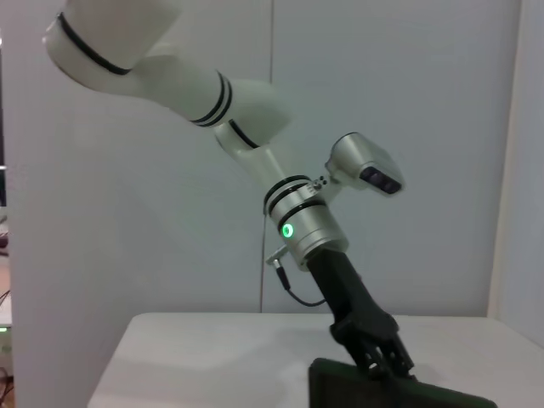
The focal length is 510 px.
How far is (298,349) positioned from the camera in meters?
0.660

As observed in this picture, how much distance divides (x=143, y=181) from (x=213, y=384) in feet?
1.058

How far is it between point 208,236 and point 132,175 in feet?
0.466

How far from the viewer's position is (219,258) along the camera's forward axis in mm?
779

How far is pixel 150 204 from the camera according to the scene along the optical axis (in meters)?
0.758

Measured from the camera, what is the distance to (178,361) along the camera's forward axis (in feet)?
2.016

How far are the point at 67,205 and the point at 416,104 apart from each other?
53.4 centimetres

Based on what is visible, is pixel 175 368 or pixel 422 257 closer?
pixel 175 368

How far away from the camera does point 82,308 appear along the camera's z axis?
2.564ft

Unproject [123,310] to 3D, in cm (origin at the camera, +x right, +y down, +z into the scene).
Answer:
(-23.4, 16.0, 78.5)

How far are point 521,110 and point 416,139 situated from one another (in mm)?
149

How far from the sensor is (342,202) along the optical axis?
0.786 meters

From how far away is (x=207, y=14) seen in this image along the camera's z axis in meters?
0.722

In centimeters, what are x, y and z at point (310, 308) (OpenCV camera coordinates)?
(5.1, 16.0, 80.2)

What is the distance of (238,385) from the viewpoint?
1.842ft

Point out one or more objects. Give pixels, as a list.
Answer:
- case (382,393)

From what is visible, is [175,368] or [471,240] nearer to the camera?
[175,368]
